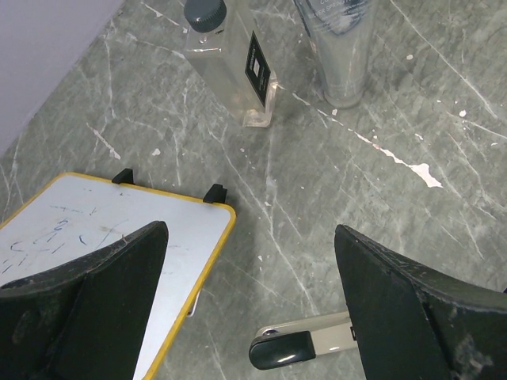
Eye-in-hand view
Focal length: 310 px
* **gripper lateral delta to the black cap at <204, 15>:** Left by 4.4 centimeters
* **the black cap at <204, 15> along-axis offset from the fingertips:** 19.8 centimeters
